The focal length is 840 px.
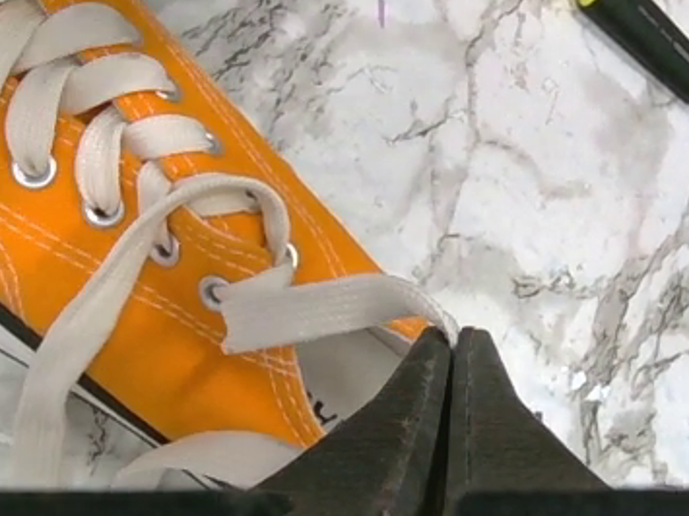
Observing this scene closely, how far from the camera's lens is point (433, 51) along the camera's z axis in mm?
310

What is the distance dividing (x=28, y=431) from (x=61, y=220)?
47 millimetres

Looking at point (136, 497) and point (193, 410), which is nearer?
point (136, 497)

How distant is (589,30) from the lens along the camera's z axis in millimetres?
348

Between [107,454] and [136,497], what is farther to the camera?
[107,454]

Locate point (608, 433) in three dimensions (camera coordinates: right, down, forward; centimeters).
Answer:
(10.1, 6.8, 31.2)

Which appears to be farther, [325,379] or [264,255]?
[325,379]

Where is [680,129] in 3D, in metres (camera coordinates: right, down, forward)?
(0.152, -0.059, 0.361)

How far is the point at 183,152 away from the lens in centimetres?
20.1

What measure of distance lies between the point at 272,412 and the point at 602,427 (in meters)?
0.156

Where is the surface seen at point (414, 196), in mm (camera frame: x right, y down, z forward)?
(25, -21, 295)

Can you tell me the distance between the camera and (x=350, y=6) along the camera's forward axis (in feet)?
0.980

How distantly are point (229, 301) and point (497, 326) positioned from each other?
0.129 metres

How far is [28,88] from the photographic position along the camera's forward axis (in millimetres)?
201

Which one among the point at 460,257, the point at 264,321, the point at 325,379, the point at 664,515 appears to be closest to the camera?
the point at 664,515

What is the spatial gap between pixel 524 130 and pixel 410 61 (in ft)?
0.177

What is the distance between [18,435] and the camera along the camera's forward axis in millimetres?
201

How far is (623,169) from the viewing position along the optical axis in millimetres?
342

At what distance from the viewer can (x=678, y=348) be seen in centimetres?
33.6

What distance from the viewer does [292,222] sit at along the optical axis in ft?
0.686

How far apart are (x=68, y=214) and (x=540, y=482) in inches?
6.00

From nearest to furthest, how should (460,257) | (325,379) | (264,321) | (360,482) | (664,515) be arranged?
1. (664,515)
2. (360,482)
3. (264,321)
4. (325,379)
5. (460,257)

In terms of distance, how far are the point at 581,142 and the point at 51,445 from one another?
0.739 feet
